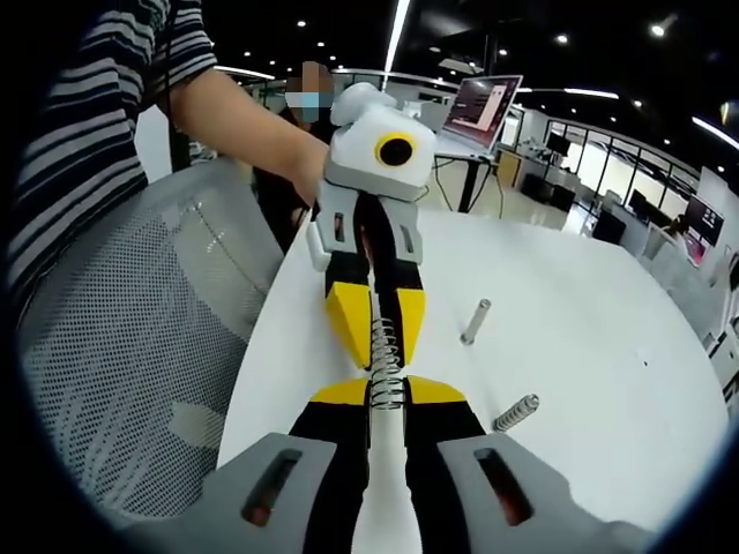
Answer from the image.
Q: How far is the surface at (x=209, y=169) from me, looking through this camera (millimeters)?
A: 222 mm.
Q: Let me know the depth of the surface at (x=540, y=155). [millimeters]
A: 3848 mm.
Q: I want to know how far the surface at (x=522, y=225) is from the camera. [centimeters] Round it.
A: 58 cm.
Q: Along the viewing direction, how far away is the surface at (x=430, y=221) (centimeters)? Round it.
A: 51 cm.
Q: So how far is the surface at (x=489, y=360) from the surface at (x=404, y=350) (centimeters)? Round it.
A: 15 cm.
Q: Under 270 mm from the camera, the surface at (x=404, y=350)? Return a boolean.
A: True
